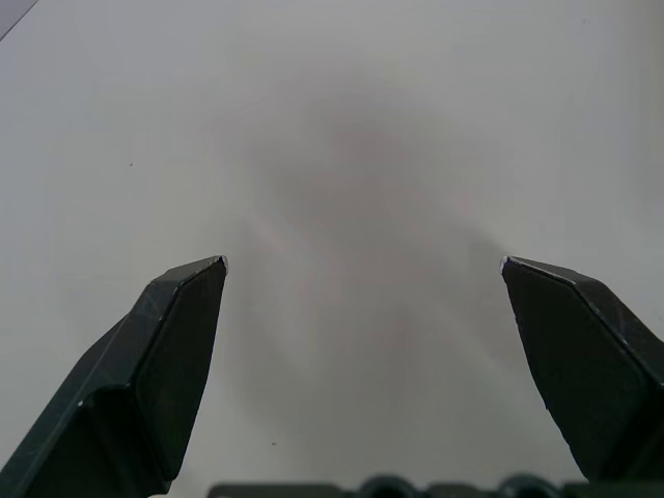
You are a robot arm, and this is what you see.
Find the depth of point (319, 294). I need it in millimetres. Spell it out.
One hundred thirty-three millimetres
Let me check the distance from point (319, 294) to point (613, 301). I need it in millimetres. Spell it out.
Eighty-two millimetres
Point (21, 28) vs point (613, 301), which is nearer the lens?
Point (613, 301)
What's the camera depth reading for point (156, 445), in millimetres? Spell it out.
Sixty-three millimetres
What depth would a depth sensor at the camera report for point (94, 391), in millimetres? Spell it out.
Fifty-seven millimetres
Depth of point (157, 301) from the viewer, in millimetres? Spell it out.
Seventy millimetres
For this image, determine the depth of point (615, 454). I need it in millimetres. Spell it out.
Sixty-four millimetres
